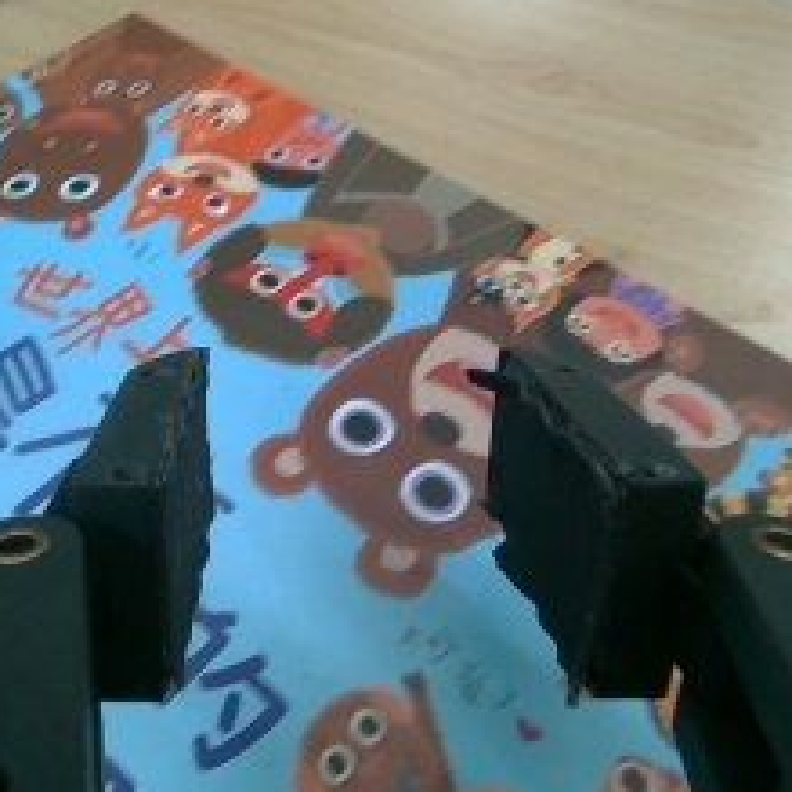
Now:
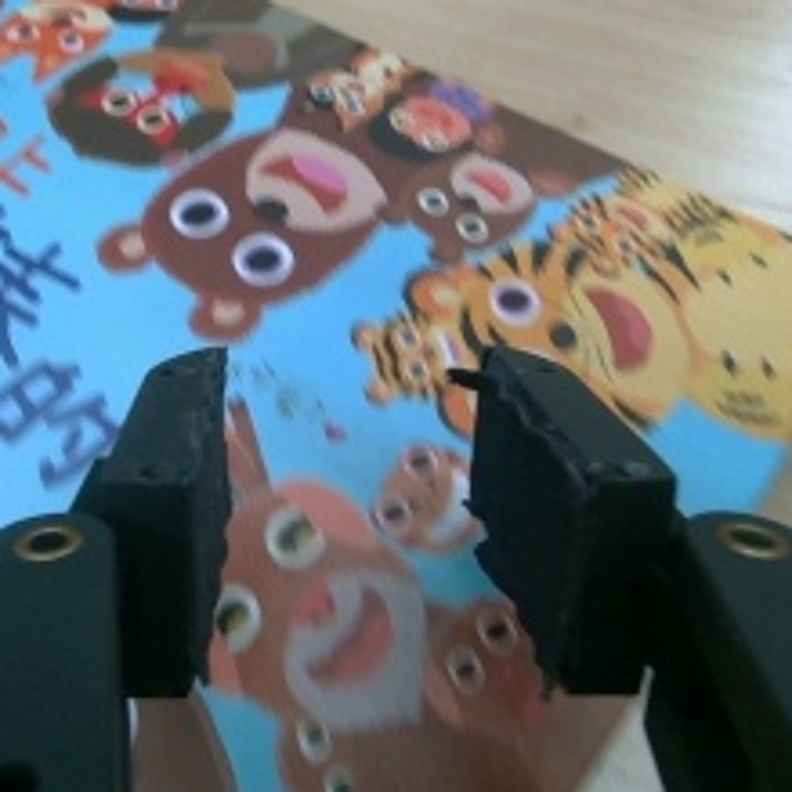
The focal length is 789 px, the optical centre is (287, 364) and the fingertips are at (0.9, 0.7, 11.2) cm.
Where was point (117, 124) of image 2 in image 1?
[265, 307]
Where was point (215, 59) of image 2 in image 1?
[370, 235]
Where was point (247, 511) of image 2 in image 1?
out of view
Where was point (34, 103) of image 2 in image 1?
[178, 275]
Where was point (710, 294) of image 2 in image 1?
out of view
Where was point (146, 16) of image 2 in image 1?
[293, 178]
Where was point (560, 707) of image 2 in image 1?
out of view
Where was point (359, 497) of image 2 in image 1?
out of view
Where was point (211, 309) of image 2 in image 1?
[380, 551]
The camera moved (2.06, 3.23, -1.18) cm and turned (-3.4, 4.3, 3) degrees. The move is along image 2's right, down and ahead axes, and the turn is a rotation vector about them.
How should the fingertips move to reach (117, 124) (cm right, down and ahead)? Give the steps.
Same point in image 1: (265, 307)
Lens distortion: small
Without the rotation = (265, 307) rotated by (3.4, -4.3, -3) degrees = (201, 262)
Disparity in y = 262 − 124 = 138 px
Pixels from centre = 262 − 364 = -102 px
Depth = (focal length × move down − pixels from centre × move ahead) ÷ disparity = (789 × 3.23 − (-102) × (-1.18)) ÷ 138 = (2548.47 − 120.36) ÷ 138 = 2428.11 ÷ 138 = 17.6 cm
Right of the camera = (x − centre x) × depth ÷ focal length = (117 − 287) × 17.6 ÷ 789 = -3.8 cm
Down from the camera = (y − centre y) × depth ÷ focal length = (124 − 364) × 17.6 ÷ 789 = -5.4 cm
From the fingertips = (right, down, depth) − fingertips = (-3.8, -5.4, 17.6) − (0.9, 0.7, 11.2) = (-4.7, -6.1, 6.4) cm
Between the fingers? no
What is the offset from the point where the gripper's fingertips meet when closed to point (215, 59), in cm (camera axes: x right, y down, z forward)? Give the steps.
Same point in image 1: (370, 235)
Lens distortion: small
Without the rotation = (370, 235) rotated by (3.4, -4.3, -3) degrees = (303, 184)
Disparity in y = 184 − 59 = 125 px
Pixels from centre = 184 − 364 = -180 px
Depth = (focal length × move down − pixels from centre × move ahead) ÷ disparity = (789 × 3.23 − (-180) × (-1.18)) ÷ 125 = (2548.47 − 212.4) ÷ 125 = 2336.07 ÷ 125 = 18.7 cm
Right of the camera = (x − centre x) × depth ÷ focal length = (215 − 287) × 18.7 ÷ 789 = -1.7 cm
Down from the camera = (y − centre y) × depth ÷ focal length = (59 − 364) × 18.7 ÷ 789 = -7.2 cm
From the fingertips = (right, down, depth) − fingertips = (-1.7, -7.2, 18.7) − (0.9, 0.7, 11.2) = (-2.6, -7.9, 7.5) cm
Between the fingers? no
